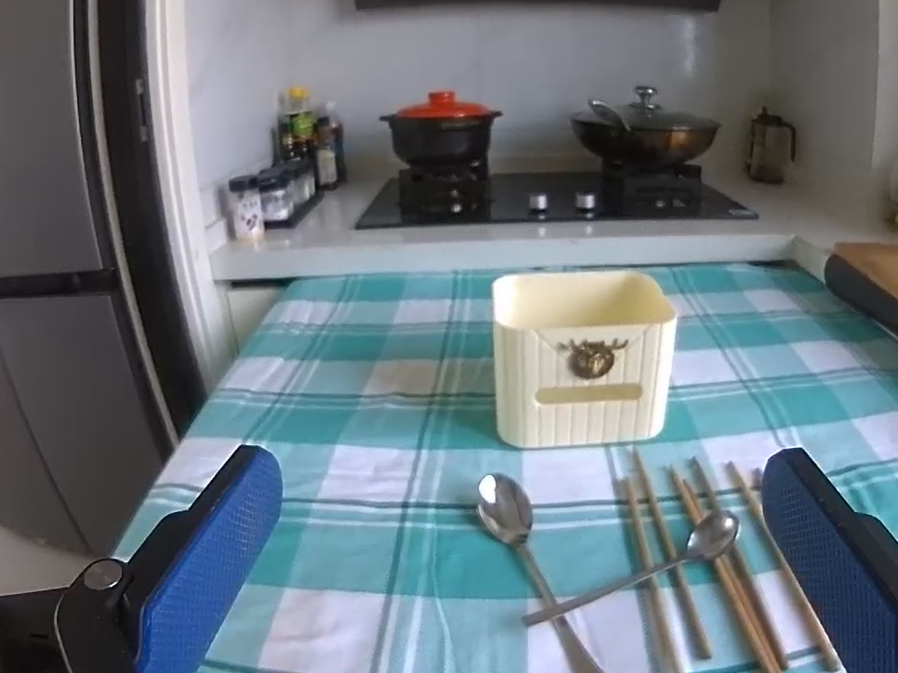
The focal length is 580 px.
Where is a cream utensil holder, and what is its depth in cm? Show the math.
Pixel: (585, 357)
Opposite edges: (495, 362), (671, 355)
Apparent size = sqrt((671 - 495)^2 + (362 - 355)^2) = 176 px
Actual size: about 15.5 cm
Depth = focal length * actual size / apparent size = 580 * 15.5 / 176 = 51.1 cm
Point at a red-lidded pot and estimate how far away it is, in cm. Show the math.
Pixel: (442, 129)
Opposite edges: (390, 131), (491, 126)
Apparent size = sqrt((491 - 390)^2 + (131 - 126)^2) = 101 px
Actual size: about 20.2 cm
Depth = focal length * actual size / apparent size = 580 * 20.2 / 101 = 116.0 cm
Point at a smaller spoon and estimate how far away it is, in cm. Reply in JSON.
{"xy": [706, 538], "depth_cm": 38.3}
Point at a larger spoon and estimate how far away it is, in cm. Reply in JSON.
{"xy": [510, 515], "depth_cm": 41.8}
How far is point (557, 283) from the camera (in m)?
0.588
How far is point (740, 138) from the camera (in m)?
1.441
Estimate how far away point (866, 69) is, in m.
0.955
